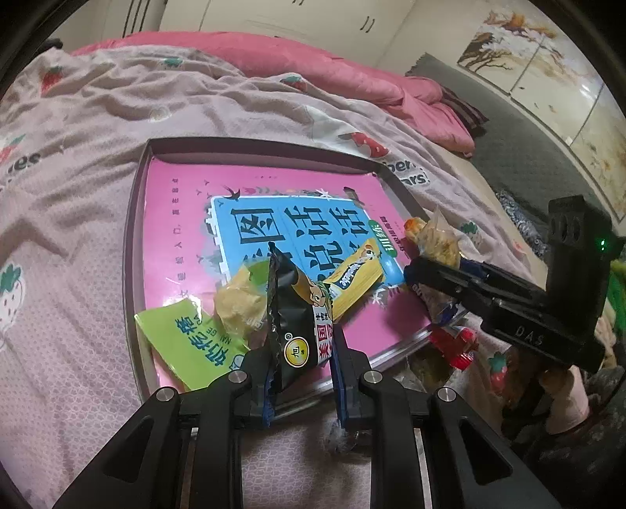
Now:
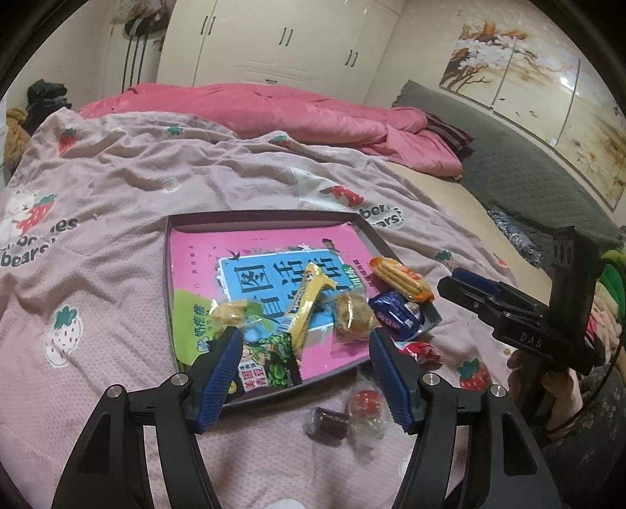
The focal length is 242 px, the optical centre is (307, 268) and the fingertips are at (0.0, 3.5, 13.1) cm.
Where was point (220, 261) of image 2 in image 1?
[213, 200]
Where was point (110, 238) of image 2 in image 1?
[73, 171]
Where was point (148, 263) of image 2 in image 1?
[113, 200]
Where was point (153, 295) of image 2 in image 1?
[114, 243]
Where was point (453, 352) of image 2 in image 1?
[488, 341]
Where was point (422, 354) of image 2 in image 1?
[471, 341]
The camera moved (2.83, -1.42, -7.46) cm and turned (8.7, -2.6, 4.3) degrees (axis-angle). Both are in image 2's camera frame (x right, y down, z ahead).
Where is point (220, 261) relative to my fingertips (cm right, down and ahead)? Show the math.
In image 1: (213, 200)
Lens distortion: too large to triangulate
Estimated depth ≈ 27.2 cm
Right of the camera ≈ -10.2 cm
Down from the camera ≈ -0.8 cm
From the fingertips = (right, down, depth) − fingertips = (-10.2, -0.8, 27.2) − (0.0, 3.5, 13.1) = (-10.2, -4.3, 14.1) cm
Would closing now pinch that exact spot? no
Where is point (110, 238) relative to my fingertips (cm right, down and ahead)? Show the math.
In image 1: (73, 171)
Lens distortion: too large to triangulate
Estimated depth ≈ 21.8 cm
Right of the camera ≈ -23.7 cm
Down from the camera ≈ -3.6 cm
From the fingertips = (right, down, depth) − fingertips = (-23.7, -3.6, 21.8) − (0.0, 3.5, 13.1) = (-23.7, -7.1, 8.7) cm
Would closing now pinch that exact spot? no
